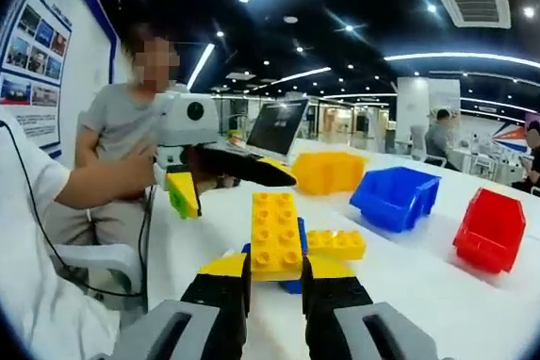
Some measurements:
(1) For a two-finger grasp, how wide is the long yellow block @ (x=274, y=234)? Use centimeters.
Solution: Something like 3.0 cm.
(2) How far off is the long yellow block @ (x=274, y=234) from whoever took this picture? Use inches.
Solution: The camera is 4.6 in from the long yellow block @ (x=274, y=234).
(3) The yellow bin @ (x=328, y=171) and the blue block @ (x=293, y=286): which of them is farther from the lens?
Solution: The farther one is the yellow bin.
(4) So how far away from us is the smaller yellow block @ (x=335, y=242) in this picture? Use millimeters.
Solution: It's 189 mm away.
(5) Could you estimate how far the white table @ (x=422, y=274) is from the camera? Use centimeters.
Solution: 16.2 cm from the camera.
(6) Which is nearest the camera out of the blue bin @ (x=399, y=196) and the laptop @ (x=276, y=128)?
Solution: The blue bin is the nearer one.
